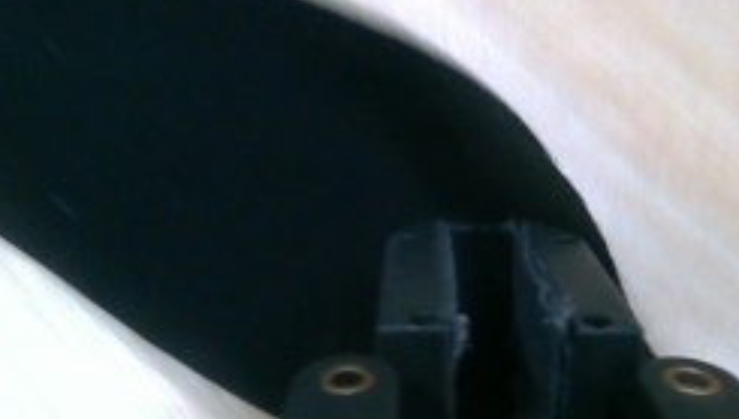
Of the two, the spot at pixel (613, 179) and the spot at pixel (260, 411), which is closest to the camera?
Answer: The spot at pixel (260, 411).
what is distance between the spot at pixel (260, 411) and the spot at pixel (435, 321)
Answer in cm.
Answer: That's roughly 4 centimetres.
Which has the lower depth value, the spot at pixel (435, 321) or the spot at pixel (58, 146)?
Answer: The nearer one is the spot at pixel (435, 321).
